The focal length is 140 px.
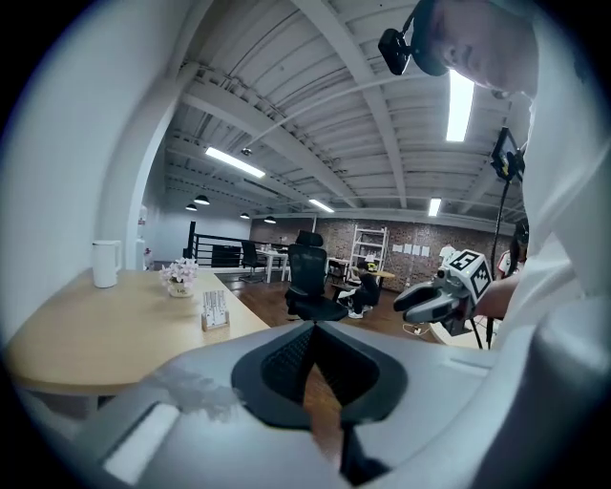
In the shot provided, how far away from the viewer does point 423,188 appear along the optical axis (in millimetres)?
2795

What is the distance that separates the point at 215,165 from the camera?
289.4 cm

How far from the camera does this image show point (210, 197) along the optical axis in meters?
4.196

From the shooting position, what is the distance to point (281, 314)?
207.5 centimetres

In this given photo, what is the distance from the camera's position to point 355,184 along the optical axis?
11.999ft

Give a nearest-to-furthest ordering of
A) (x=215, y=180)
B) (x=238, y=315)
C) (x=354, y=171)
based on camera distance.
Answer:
(x=238, y=315) → (x=354, y=171) → (x=215, y=180)

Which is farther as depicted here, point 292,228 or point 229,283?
point 292,228

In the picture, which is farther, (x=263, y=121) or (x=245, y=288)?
(x=245, y=288)

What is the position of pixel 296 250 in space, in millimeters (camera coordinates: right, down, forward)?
(-136, 35, 1514)

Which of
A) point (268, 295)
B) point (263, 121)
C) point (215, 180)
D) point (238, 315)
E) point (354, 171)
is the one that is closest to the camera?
point (238, 315)

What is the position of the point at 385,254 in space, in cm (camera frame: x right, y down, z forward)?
(241.4, 22.6, 429.2)

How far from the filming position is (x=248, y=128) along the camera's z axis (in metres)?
1.607

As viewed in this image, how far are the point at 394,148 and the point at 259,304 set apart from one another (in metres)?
3.310

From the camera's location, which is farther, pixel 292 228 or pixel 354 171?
pixel 292 228

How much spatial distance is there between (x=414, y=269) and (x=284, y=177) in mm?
4636

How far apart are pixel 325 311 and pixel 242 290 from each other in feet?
6.922

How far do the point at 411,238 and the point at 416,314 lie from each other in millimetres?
4729

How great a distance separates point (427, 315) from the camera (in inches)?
8.28

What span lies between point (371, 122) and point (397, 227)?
341.4 centimetres

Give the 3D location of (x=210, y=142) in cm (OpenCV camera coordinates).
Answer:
(-209.0, -221.9, 230.4)

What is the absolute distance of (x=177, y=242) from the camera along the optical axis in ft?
12.158

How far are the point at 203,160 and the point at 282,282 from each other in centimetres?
355.7

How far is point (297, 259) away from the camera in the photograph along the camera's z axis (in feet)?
4.933
